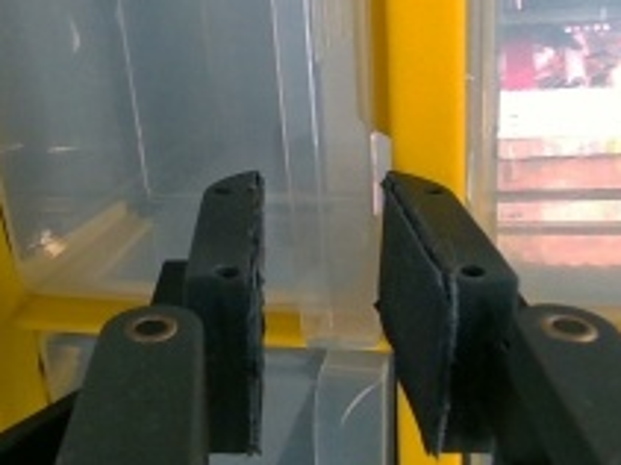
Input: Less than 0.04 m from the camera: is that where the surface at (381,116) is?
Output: no
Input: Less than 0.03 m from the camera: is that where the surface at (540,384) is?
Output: no
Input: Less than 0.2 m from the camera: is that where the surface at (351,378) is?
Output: yes
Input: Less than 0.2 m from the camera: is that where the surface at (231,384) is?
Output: yes
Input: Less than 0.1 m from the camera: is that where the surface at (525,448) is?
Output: yes
